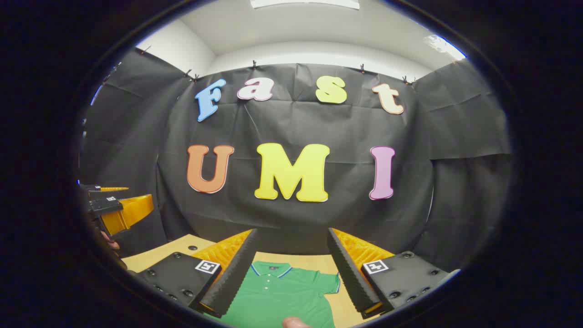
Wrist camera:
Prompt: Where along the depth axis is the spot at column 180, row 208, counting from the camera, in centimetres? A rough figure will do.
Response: 68 centimetres.

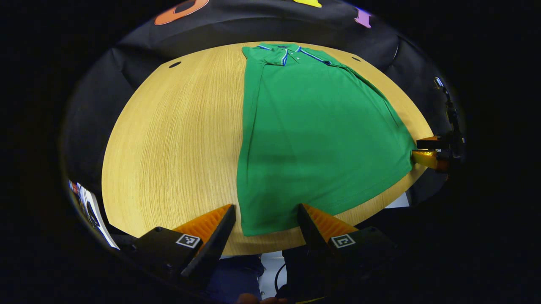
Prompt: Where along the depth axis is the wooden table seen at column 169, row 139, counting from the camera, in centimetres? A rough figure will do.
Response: 17 centimetres.

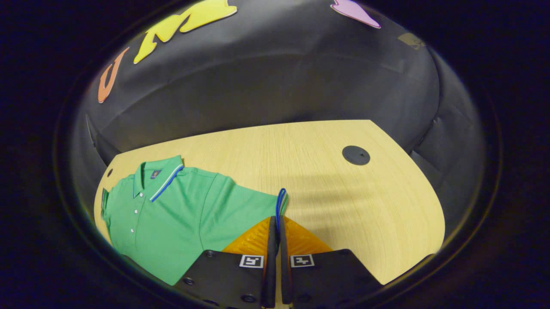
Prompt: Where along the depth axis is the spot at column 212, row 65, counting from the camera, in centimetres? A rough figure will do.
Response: 20 centimetres.

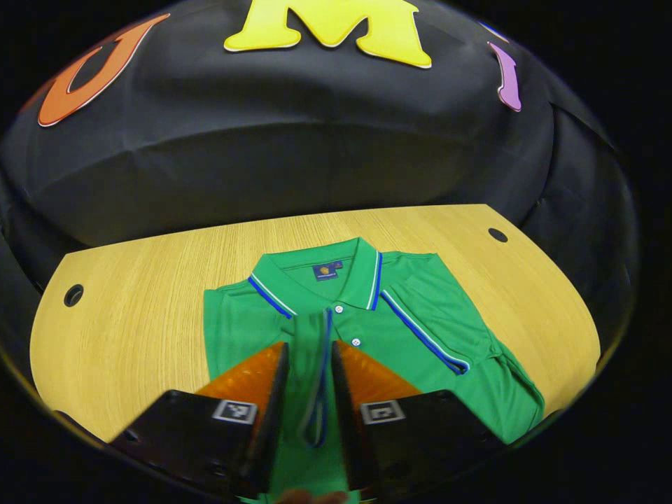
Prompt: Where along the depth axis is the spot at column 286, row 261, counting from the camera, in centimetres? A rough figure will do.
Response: 28 centimetres.

